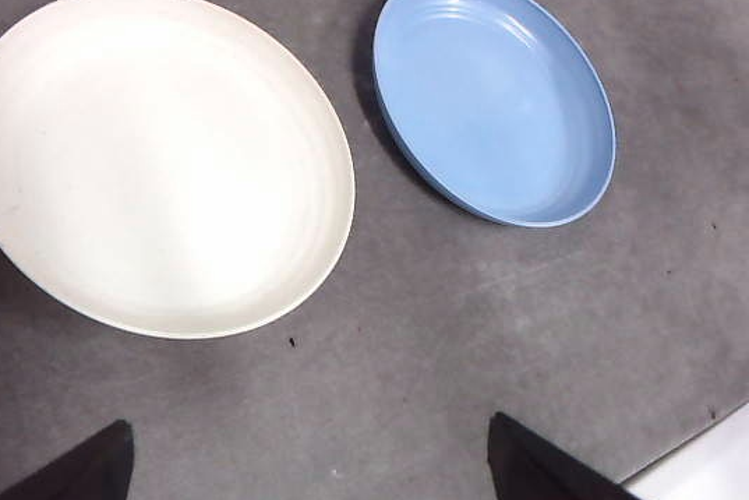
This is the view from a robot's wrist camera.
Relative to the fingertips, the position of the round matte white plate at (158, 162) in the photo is higher.
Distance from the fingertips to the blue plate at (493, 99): 40 cm.
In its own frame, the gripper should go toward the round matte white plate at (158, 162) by 9 cm to the left and 1 cm up.
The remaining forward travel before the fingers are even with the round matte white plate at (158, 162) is 25 cm.
